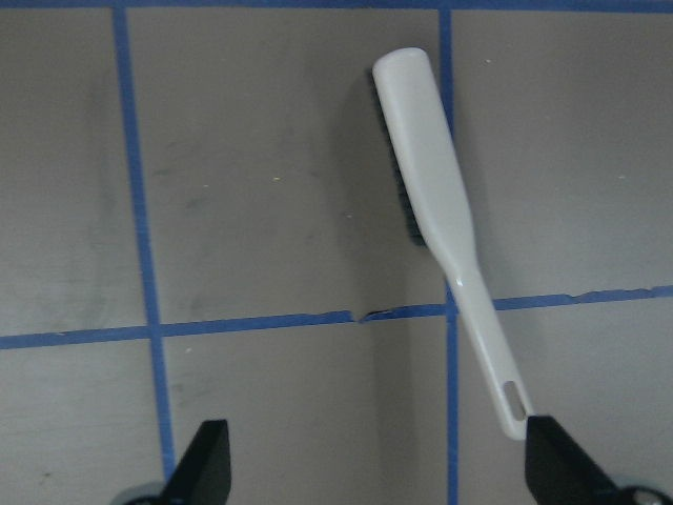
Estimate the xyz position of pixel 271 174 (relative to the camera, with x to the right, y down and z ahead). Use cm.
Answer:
(-5.4, -5.7, 36.9)

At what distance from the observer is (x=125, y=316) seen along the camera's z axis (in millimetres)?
370

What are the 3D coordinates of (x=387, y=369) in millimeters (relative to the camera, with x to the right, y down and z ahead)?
(37, 101, 406)

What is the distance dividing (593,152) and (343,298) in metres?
0.240

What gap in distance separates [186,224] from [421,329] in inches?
8.09

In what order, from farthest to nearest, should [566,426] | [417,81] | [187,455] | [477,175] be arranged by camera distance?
[566,426], [477,175], [417,81], [187,455]

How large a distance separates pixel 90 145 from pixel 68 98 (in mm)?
35

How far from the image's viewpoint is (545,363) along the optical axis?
1.397 feet

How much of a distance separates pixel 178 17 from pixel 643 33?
36.5cm

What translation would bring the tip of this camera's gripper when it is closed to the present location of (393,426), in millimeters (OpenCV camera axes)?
(33, 91, 255)

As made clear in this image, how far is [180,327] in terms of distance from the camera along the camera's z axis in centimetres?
37.7

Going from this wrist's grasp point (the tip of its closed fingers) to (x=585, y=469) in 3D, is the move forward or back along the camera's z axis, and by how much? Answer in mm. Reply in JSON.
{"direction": "back", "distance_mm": 46}

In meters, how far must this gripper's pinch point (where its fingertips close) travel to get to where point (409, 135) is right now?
0.221

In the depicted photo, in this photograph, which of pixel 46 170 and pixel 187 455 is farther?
pixel 46 170

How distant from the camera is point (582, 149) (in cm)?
40.1

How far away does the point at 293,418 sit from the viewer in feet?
1.315

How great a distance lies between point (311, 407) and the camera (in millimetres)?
401

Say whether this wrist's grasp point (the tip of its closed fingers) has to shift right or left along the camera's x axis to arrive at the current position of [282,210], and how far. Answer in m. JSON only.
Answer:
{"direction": "left", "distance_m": 0.057}

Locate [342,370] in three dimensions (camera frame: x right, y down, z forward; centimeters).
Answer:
(0.0, 10.0, 40.0)

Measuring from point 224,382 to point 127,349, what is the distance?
3.07 inches

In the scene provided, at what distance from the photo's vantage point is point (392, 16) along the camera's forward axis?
1.195ft

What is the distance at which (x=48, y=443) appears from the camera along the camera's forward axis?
0.375m

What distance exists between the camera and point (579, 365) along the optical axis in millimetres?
431

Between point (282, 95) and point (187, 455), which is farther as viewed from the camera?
point (282, 95)

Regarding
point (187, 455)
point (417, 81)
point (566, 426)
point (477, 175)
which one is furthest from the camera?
point (566, 426)

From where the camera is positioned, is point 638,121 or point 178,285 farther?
point 638,121

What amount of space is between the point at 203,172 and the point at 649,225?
1.234 ft
